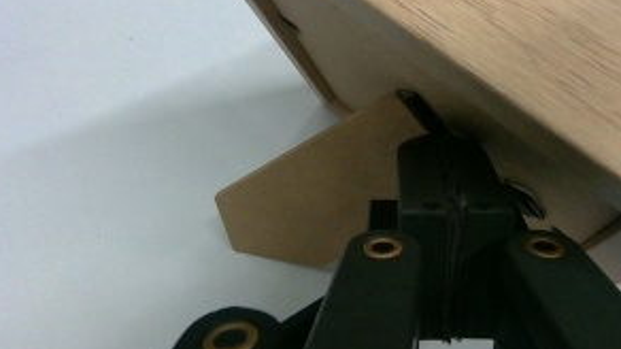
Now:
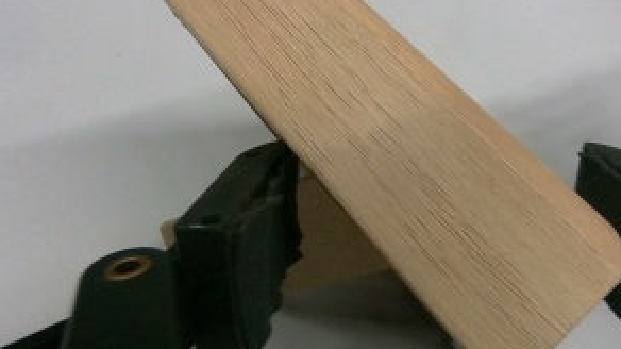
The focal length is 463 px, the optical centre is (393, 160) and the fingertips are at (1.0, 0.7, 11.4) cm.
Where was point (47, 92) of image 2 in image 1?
[63, 86]
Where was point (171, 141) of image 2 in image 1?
[203, 117]
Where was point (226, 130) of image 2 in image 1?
[260, 97]
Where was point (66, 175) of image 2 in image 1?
[101, 167]
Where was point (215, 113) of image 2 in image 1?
[244, 82]
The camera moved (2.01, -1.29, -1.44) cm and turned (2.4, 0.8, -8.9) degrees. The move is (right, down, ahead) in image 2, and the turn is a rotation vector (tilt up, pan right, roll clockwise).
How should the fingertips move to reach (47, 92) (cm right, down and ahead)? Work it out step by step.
Match in image 1: (63, 86)
Lens distortion: small
Corrected for the turn = (63, 86) rotated by (-2.4, -0.8, 8.9) degrees = (70, 54)
Parallax in y = 54 − 92 = -38 px
Pixels from centre = 54 − 160 = -106 px
Depth = (focal length × move down − pixels from centre × move ahead) ÷ parallax = (463 × (-1.29) − (-106) × (-1.44)) ÷ (-38) = (-597.27 − 152.64) ÷ (-38) = -749.91 ÷ (-38) = 19.7 cm
Right of the camera ≈ -14.9 cm
Down from the camera ≈ -2.9 cm
From the fingertips = (right, down, depth) − fingertips = (-14.9, -2.9, 19.7) − (1.0, 0.7, 11.4) = (-15.9, -3.6, 8.3) cm
If I closed now, would that point be between the fingertips? no
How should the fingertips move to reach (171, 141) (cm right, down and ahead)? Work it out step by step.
Match in image 1: (203, 117)
Lens distortion: small
Corrected for the turn = (203, 117) rotated by (-2.4, -0.8, 8.9) degrees = (204, 107)
Parallax in y = 107 − 141 = -34 px
Pixels from centre = 107 − 160 = -53 px
Depth = (focal length × move down − pixels from centre × move ahead) ÷ parallax = (463 × (-1.29) − (-53) × (-1.44)) ÷ (-34) = (-597.27 − 76.32) ÷ (-34) = -673.59 ÷ (-34) = 19.8 cm
Right of the camera = (x − centre x) × depth ÷ focal length = (171 − 393) × 19.8 ÷ 463 = -9.5 cm
Down from the camera = (y − centre y) × depth ÷ focal length = (141 − 160) × 19.8 ÷ 463 = -0.8 cm
From the fingertips = (right, down, depth) − fingertips = (-9.5, -0.8, 19.8) − (1.0, 0.7, 11.4) = (-10.5, -1.5, 8.4) cm
If I closed now, would that point be between the fingertips? no
